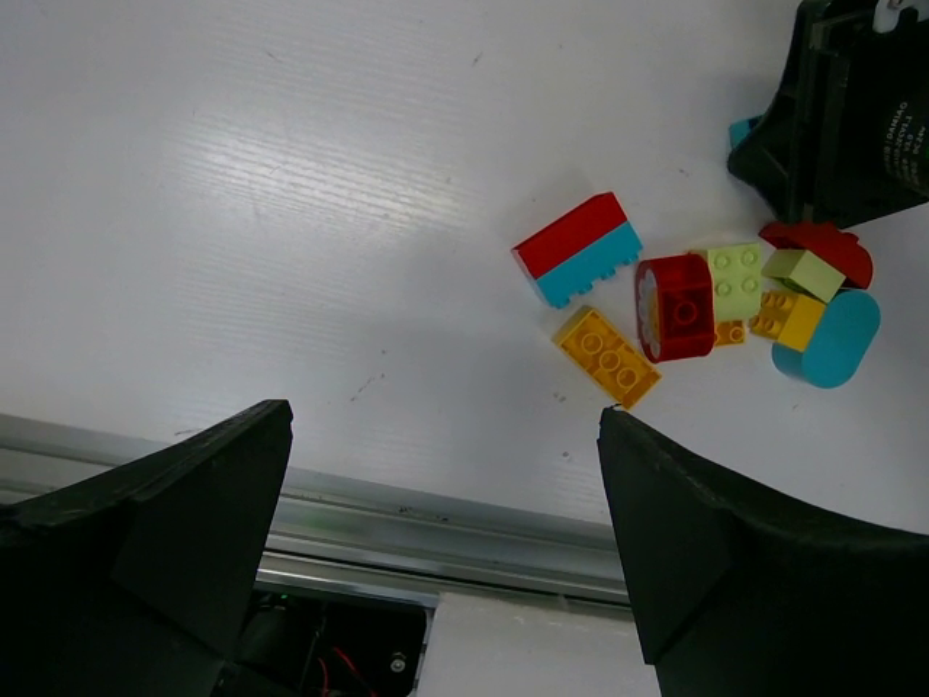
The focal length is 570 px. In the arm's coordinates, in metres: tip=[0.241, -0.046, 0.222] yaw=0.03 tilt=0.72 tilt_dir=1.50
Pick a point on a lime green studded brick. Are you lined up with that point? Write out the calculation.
Lime green studded brick: at (799, 269)
Going straight down, the gripper lands at: (427, 325)
Error right in the picture ≈ 0.220 m
Error up in the picture ≈ 0.036 m
Picture right, in the arm's axes = (cos(yaw), sin(yaw)) = (cos(0.03), sin(0.03)) = (1.000, 0.030)
Picture up, in the arm's axes = (-sin(yaw), cos(yaw)) = (-0.030, 1.000)
Move = error right * picture right + error up * picture up = 0.220 * (1.000, 0.030) + 0.036 * (-0.030, 1.000) = (0.219, 0.043) m
Goal = tip + move = (0.241, -0.046) + (0.219, 0.043) = (0.460, -0.003) m
Length of the move = sqrt(0.219^2 + 0.043^2) = 0.223 m
Lined up (within 0.02 m)? 0.223 >= 0.02, so no
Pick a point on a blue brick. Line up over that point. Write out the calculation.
Blue brick: at (575, 276)
Going straight down, the gripper lands at: (427, 325)
Error right in the picture ≈ 0.085 m
Error up in the picture ≈ 0.031 m
Picture right, in the arm's axes = (cos(yaw), sin(yaw)) = (cos(0.03), sin(0.03)) = (1.000, 0.030)
Picture up, in the arm's axes = (-sin(yaw), cos(yaw)) = (-0.030, 1.000)
Move = error right * picture right + error up * picture up = 0.085 * (1.000, 0.030) + 0.031 * (-0.030, 1.000) = (0.084, 0.034) m
Goal = tip + move = (0.241, -0.046) + (0.084, 0.034) = (0.325, -0.012) m
Length of the move = sqrt(0.084^2 + 0.034^2) = 0.091 m
Lined up before moving (within 0.02 m)? 0.091 >= 0.02, so no
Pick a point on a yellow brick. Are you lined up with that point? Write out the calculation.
Yellow brick: at (588, 337)
Going straight down, the gripper lands at: (427, 325)
Error right in the picture ≈ 0.099 m
Error up in the picture ≈ -0.006 m
Picture right, in the arm's axes = (cos(yaw), sin(yaw)) = (cos(0.03), sin(0.03)) = (1.000, 0.030)
Picture up, in the arm's axes = (-sin(yaw), cos(yaw)) = (-0.030, 1.000)
Move = error right * picture right + error up * picture up = 0.099 * (1.000, 0.030) + (-0.006) * (-0.030, 1.000) = (0.099, -0.003) m
Goal = tip + move = (0.241, -0.046) + (0.099, -0.003) = (0.340, -0.049) m
Length of the move = sqrt(0.099^2 + (-0.003)^2) = 0.099 m
Lined up (within 0.02 m)? 0.099 >= 0.02, so no
